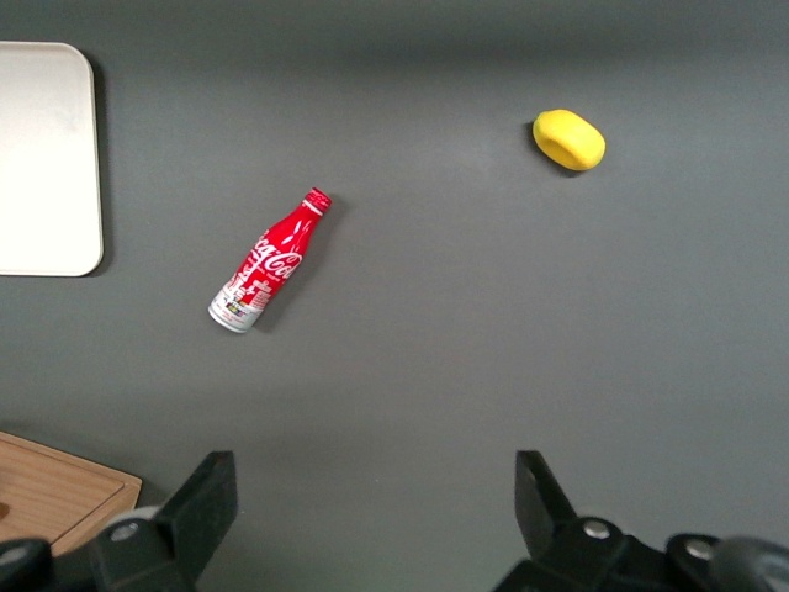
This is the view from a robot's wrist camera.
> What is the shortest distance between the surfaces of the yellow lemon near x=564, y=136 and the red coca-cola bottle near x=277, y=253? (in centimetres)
24 centimeters
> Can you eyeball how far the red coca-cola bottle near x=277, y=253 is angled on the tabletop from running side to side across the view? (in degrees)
49 deg
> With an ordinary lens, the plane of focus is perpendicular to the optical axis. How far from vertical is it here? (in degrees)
82 deg
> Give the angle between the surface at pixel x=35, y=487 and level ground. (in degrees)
61 deg
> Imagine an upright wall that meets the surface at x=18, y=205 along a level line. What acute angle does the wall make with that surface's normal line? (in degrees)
2 deg
